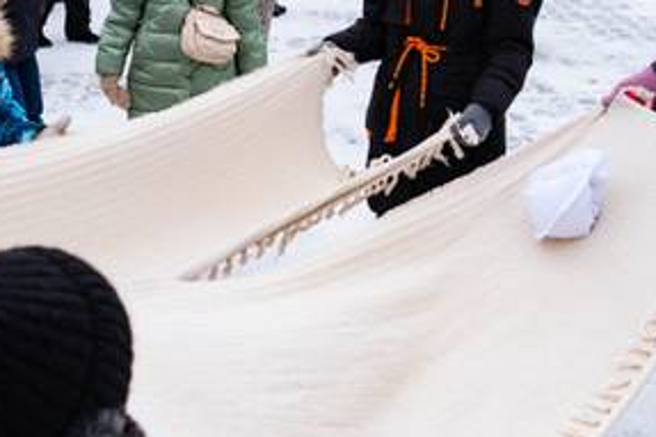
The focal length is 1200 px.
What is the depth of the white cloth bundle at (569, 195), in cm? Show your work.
Edge pixels: (568, 152), (568, 241)
Actual size: about 19.8 cm
Size in the image = 241 - 152 = 89 px
Depth = focal length * actual size / size in the image = 1200 * 19.8 / 89 = 267.0 cm
